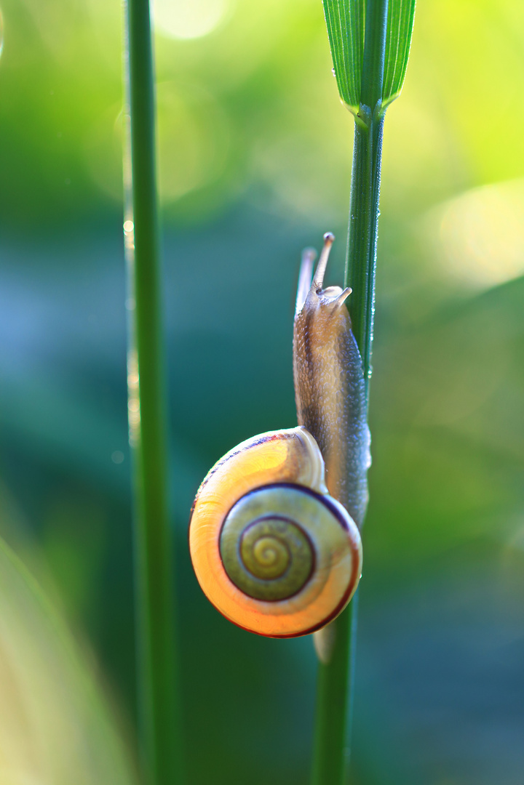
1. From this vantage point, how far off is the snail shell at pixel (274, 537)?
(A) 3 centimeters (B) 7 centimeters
(B)
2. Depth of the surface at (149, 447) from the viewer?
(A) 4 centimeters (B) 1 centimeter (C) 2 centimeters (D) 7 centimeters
(D)
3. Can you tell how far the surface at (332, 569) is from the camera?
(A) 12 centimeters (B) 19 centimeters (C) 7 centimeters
(C)
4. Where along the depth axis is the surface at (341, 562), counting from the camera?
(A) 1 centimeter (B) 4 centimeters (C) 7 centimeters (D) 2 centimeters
(C)
